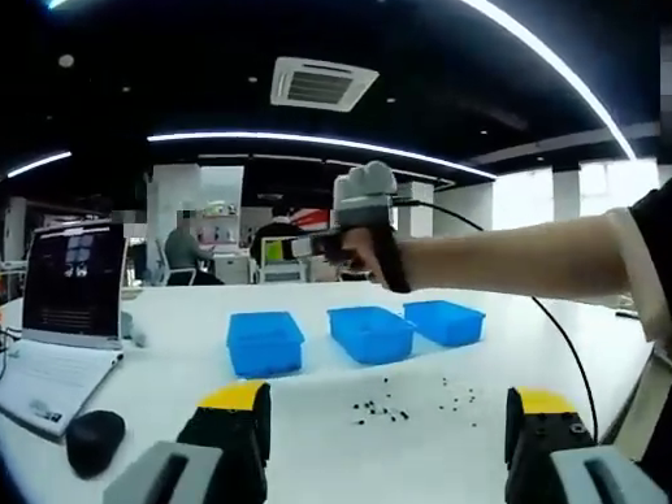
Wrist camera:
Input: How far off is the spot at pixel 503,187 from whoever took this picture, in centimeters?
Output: approx. 446 centimeters
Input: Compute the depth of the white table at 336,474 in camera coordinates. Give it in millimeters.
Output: approx. 181 millimeters
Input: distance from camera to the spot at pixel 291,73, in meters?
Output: approx. 2.08 meters
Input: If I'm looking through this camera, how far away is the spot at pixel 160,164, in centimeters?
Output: approx. 395 centimeters
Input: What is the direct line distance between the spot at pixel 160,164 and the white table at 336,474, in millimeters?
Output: approx. 5220 millimeters
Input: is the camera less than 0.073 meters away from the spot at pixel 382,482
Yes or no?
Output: no
